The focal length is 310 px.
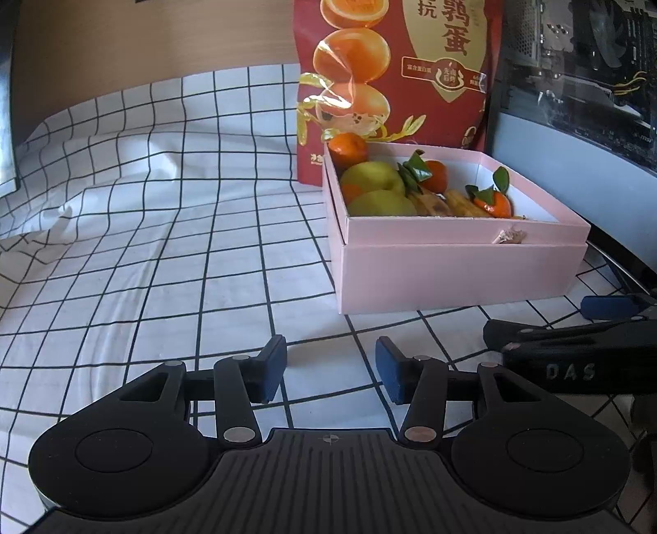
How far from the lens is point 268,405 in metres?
0.141

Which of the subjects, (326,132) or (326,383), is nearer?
(326,383)

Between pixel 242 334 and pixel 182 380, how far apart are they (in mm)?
102

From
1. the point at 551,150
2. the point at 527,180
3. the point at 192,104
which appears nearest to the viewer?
the point at 527,180

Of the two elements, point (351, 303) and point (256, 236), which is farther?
point (256, 236)

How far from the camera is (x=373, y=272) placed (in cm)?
17.7

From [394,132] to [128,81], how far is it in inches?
14.76

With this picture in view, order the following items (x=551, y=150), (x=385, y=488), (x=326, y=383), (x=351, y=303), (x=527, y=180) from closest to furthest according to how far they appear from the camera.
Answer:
(x=385, y=488), (x=326, y=383), (x=351, y=303), (x=527, y=180), (x=551, y=150)

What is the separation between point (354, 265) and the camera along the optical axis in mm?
173

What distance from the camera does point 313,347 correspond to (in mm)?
173

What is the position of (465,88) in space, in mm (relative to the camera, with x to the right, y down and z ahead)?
(163, -217, 297)

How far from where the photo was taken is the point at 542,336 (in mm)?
122

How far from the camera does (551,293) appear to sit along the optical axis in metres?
0.202

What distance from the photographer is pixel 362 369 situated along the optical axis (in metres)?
0.161

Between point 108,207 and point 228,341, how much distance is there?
0.266 m

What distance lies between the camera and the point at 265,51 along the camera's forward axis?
0.337 metres

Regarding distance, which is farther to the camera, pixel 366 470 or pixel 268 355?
pixel 268 355

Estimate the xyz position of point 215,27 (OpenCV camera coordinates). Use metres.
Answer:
(-0.154, -0.328, 0.299)

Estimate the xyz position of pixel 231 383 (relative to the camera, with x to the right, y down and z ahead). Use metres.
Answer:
(-0.028, 0.033, 0.081)

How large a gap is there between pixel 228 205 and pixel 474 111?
32.1 cm

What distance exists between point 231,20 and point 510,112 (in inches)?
17.31

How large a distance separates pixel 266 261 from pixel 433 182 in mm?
191

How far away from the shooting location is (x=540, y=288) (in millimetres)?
197
